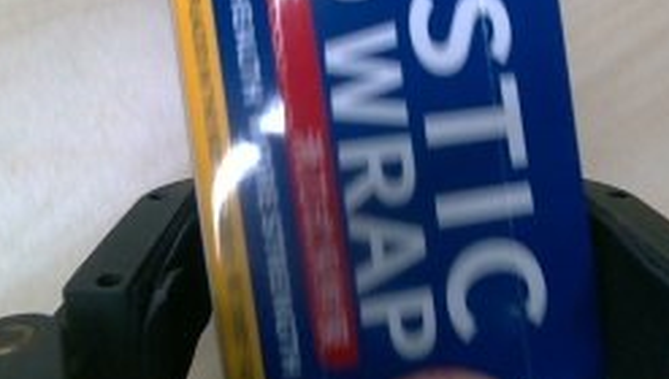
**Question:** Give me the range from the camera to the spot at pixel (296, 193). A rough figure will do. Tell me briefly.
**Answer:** Around 69 mm.

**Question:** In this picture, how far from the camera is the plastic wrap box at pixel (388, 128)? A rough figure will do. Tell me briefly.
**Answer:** Around 70 mm.

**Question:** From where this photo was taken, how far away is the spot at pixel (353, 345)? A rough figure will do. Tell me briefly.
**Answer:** Looks like 69 mm.

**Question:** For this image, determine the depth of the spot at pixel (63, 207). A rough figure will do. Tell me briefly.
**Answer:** 118 mm, roughly.

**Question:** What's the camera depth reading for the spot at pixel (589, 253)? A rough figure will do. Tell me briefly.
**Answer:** Looks like 76 mm.

